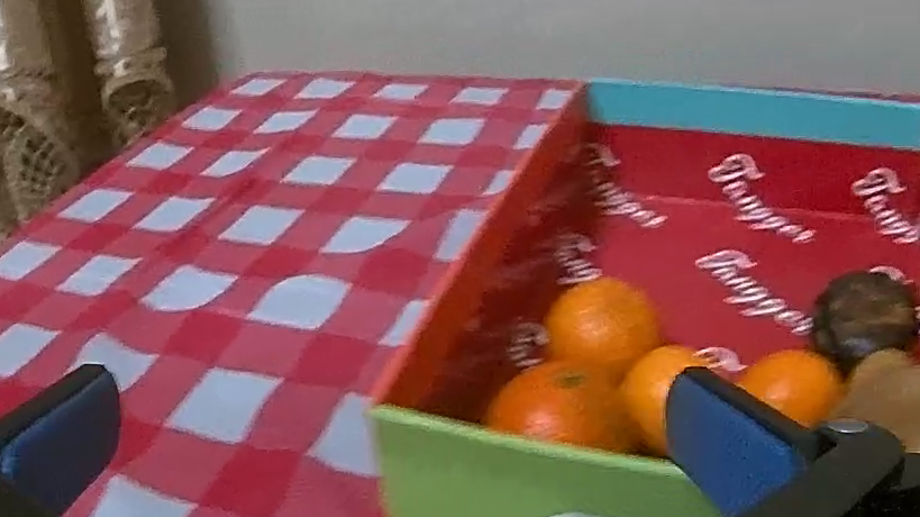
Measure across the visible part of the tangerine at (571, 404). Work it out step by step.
Real size ~ 3.6 cm
Edges: (497, 393), (627, 413)
Size in pixels = sqrt((627 - 497)**2 + (413 - 393)**2) = 132 px
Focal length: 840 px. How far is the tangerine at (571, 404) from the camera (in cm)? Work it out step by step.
Distance = focal length * real size / size in pixels = 840 * 3.6 / 132 = 22.9 cm
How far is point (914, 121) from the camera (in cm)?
31.9
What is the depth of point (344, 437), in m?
0.262
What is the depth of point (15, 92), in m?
0.595
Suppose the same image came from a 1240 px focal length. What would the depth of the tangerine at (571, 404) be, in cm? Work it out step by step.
Distance = focal length * real size / size in pixels = 1240 * 3.6 / 132 = 33.8 cm
